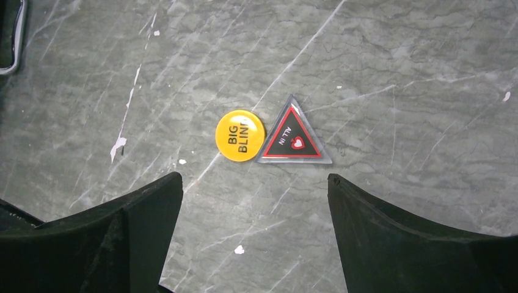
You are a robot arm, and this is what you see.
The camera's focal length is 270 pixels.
In this picture, the red-edged triangular token at (292,146) is left of the gripper or right?

Right.

Along the approach vector, what's the offset from the TCP to the yellow disc?

94 millimetres.

How far must I translate sideways so my jaws align with the yellow disc?

17 millimetres left.

Is the gripper going to be short of the red-edged triangular token at (292,146) even after moving 200 millimetres in the direction it points?

No.

